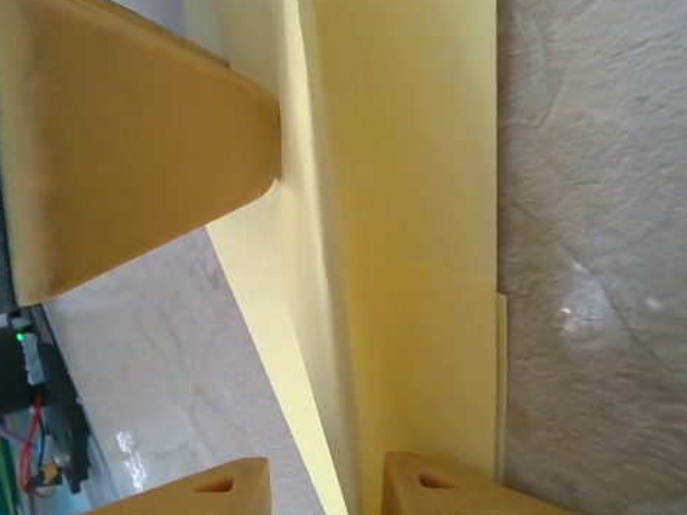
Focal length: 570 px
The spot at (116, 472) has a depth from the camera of 0.287m.
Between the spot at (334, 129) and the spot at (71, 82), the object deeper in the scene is the spot at (334, 129).
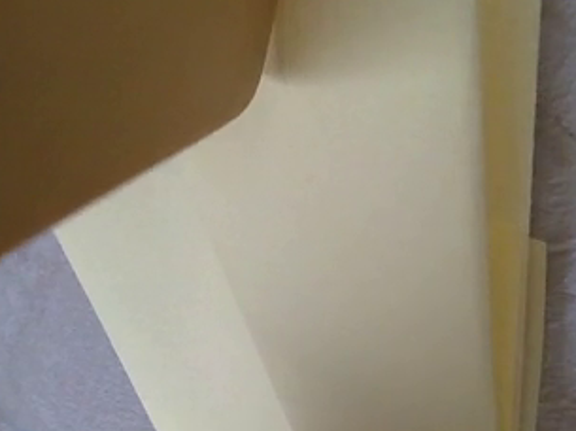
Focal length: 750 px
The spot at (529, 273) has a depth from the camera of 0.068m.
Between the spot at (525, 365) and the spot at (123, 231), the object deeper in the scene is the spot at (123, 231).
